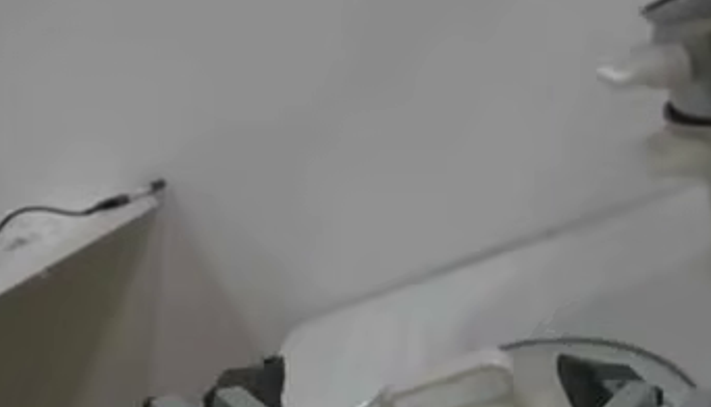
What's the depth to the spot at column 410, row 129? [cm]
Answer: Around 77.6 cm.
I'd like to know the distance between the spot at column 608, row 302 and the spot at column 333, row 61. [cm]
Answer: That's roughly 39.5 cm.
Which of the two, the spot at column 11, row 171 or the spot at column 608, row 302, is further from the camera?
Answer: The spot at column 11, row 171 is the more distant one.
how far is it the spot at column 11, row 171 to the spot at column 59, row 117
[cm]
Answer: Looks like 9.4 cm.
